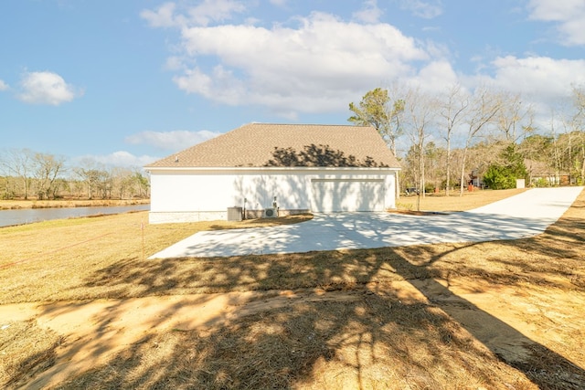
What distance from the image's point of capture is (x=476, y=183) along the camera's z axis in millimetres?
50938

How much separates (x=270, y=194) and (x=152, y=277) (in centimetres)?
1008

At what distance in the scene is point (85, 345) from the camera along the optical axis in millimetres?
2965

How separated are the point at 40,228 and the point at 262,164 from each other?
12.0 metres

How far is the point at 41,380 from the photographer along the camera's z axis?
2449 mm

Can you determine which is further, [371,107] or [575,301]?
[371,107]

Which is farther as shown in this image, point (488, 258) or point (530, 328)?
point (488, 258)

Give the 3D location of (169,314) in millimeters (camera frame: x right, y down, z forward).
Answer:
(-1650, 1607, 3641)

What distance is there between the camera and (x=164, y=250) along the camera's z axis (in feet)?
23.8

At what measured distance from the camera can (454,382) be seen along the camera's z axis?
2.19 m

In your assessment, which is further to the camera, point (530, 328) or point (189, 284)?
point (189, 284)

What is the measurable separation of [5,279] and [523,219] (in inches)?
635

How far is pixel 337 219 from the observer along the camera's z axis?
41.0 ft

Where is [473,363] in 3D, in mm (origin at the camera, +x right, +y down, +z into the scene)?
(1600, 1499, 2404)

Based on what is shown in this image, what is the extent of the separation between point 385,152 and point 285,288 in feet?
48.7

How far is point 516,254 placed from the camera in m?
5.96

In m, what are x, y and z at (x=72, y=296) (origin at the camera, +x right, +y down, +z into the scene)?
(-3.52, 1.63, 4.35)

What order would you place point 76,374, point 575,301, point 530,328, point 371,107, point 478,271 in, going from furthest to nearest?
point 371,107, point 478,271, point 575,301, point 530,328, point 76,374

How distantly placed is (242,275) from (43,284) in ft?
11.8

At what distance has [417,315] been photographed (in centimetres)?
336

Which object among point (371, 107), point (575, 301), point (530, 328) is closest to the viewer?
point (530, 328)

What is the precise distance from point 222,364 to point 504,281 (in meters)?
4.66

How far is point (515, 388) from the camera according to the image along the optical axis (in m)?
2.13
